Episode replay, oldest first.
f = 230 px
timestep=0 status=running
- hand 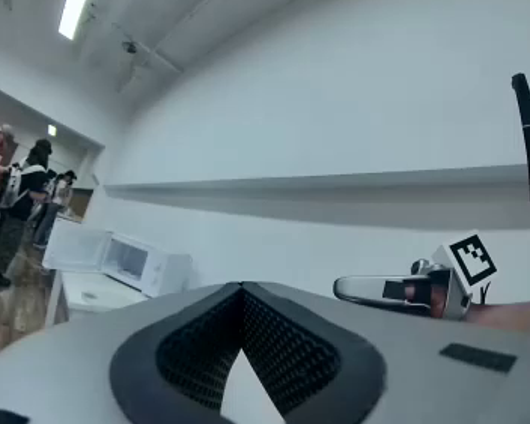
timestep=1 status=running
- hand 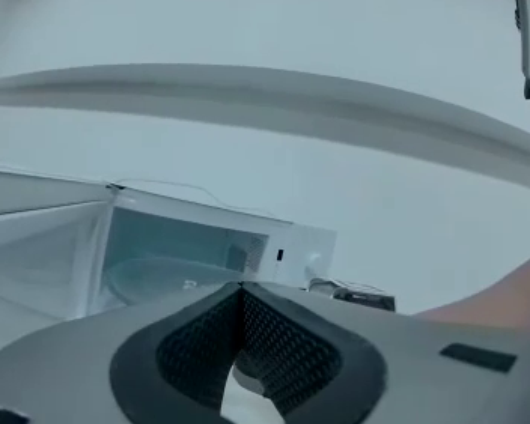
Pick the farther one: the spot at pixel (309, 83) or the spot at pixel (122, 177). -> The spot at pixel (122, 177)
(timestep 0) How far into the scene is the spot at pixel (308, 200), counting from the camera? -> 1.07 m
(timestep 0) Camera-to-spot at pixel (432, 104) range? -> 0.69 m
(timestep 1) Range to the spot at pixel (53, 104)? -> 0.86 m
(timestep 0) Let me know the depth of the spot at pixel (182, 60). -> 2.30 m
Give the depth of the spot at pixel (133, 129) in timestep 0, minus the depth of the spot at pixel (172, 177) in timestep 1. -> 2.14 m
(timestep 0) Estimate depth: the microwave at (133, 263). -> 1.39 m
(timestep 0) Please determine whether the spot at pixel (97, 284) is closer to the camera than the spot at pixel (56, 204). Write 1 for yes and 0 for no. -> 1
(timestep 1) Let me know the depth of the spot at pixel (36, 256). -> 0.13 m
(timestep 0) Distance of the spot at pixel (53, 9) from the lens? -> 1.60 m
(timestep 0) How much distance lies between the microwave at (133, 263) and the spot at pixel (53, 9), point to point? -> 3.82 m
